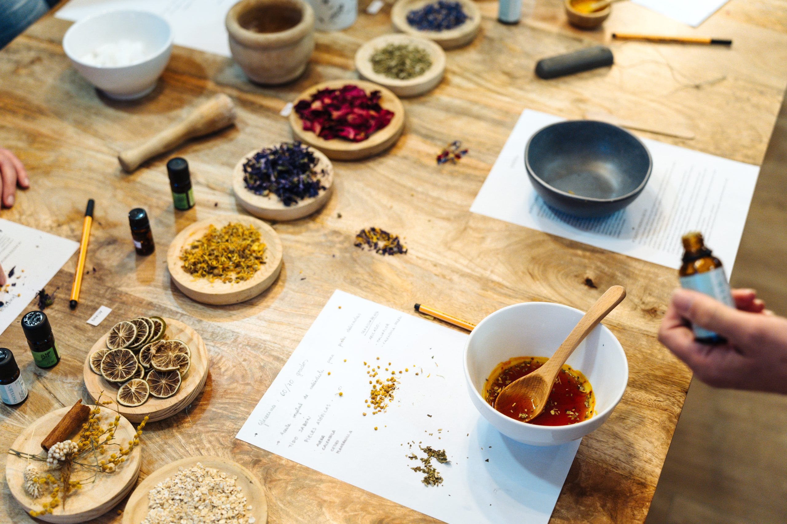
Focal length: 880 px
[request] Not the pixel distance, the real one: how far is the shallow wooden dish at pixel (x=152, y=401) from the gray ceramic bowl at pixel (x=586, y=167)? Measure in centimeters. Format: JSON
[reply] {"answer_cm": 54.5}
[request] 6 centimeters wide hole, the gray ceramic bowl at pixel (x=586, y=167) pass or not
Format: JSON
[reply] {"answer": false}
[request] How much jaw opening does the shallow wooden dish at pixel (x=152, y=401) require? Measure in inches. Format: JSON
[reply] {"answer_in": 4.3}
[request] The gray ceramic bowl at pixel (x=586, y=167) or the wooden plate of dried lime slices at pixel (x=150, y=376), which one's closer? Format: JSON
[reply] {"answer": "wooden plate of dried lime slices"}
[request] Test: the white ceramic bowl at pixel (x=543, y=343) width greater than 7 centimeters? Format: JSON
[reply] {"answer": true}
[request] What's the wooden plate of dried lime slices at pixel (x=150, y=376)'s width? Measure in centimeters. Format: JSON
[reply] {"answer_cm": 11.2}
